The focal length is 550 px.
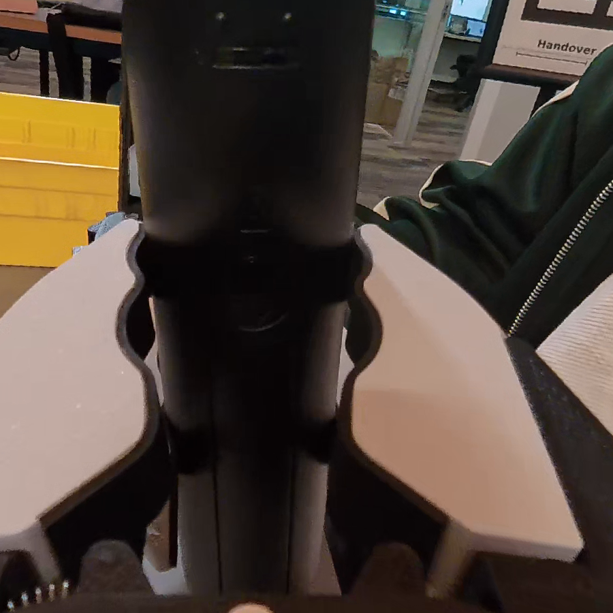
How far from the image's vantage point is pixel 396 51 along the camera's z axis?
4.625 metres

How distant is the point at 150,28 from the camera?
0.280 feet

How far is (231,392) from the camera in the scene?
12.5 centimetres

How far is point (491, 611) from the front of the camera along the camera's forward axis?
6.2 centimetres

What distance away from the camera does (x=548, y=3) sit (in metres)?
0.827

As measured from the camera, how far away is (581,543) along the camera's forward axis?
0.067 m
